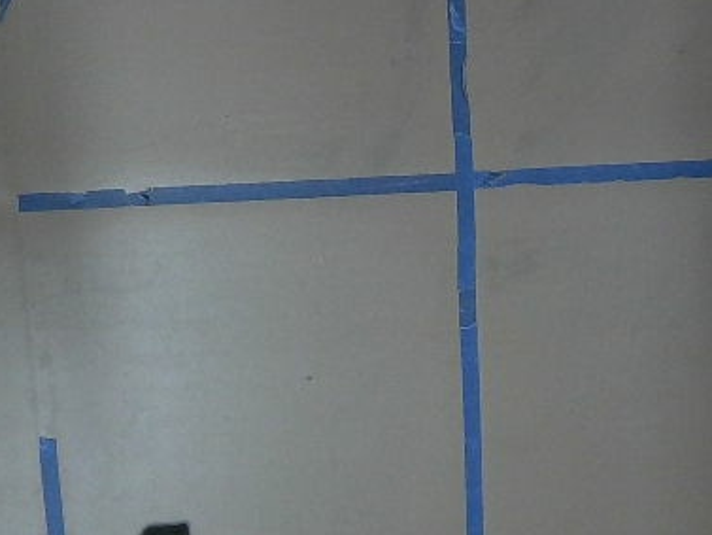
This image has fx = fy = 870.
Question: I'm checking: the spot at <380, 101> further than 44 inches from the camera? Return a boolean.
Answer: false

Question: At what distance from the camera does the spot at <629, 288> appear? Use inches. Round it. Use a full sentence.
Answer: The image puts the spot at <629, 288> at a depth of 20 inches.

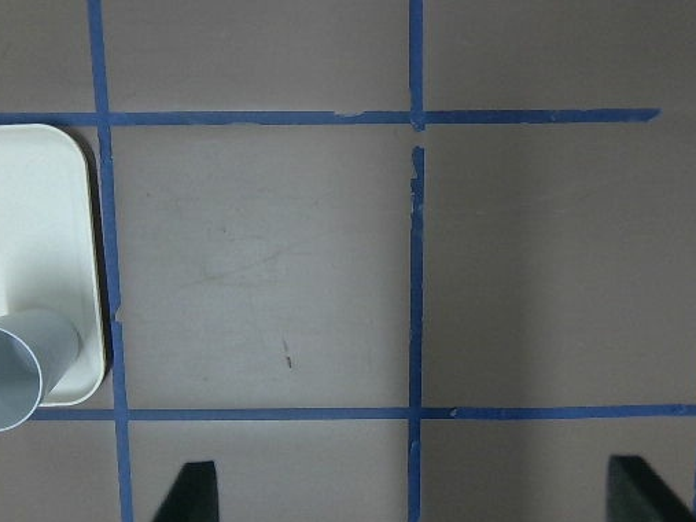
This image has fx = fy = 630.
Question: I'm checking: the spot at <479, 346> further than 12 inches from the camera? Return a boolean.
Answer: true

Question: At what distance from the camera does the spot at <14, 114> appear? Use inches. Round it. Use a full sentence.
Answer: The image puts the spot at <14, 114> at a depth of 19 inches.

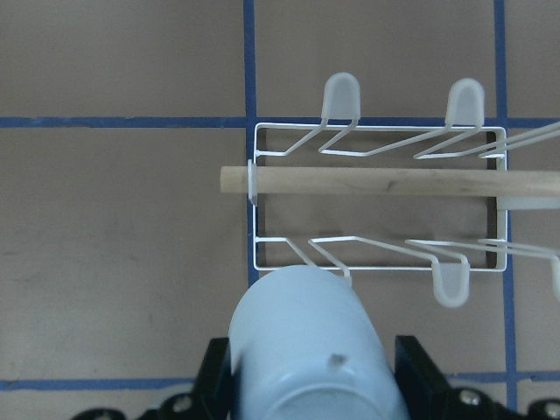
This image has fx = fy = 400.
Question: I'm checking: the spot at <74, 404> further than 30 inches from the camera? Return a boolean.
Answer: false

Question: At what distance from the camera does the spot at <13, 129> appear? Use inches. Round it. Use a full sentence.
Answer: The image puts the spot at <13, 129> at a depth of 15 inches.

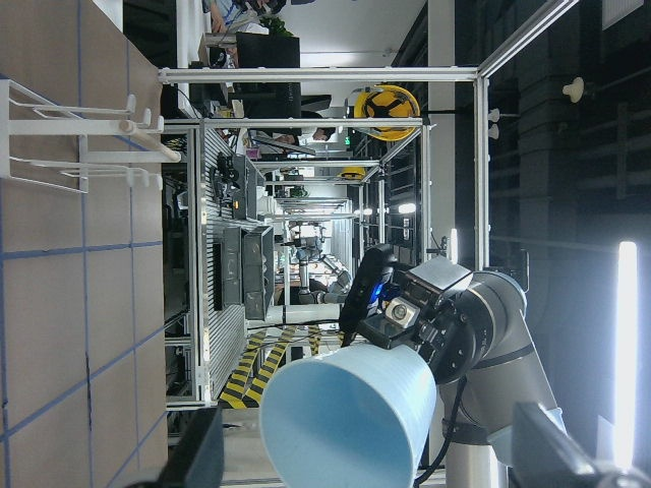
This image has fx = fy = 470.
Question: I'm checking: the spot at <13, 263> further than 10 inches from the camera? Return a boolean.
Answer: true

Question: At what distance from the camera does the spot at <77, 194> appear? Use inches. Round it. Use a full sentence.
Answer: The image puts the spot at <77, 194> at a depth of 33 inches.

